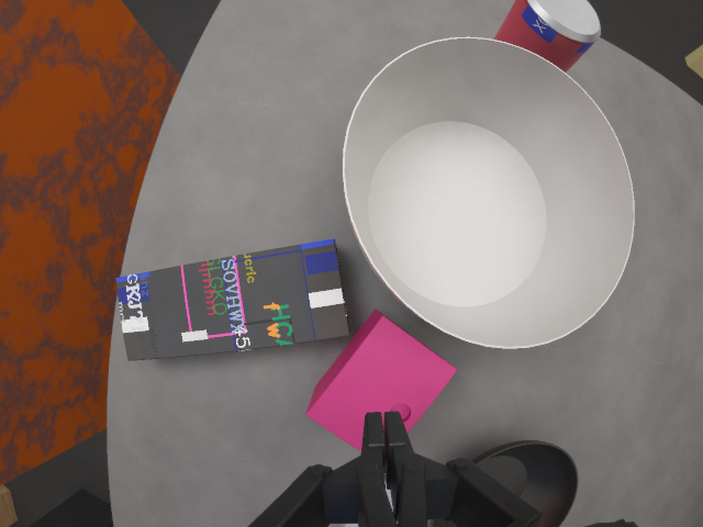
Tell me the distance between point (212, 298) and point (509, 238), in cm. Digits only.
24
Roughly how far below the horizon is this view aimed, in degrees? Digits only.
86
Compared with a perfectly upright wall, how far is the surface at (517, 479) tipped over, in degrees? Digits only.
90
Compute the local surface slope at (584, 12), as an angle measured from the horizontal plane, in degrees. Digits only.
0
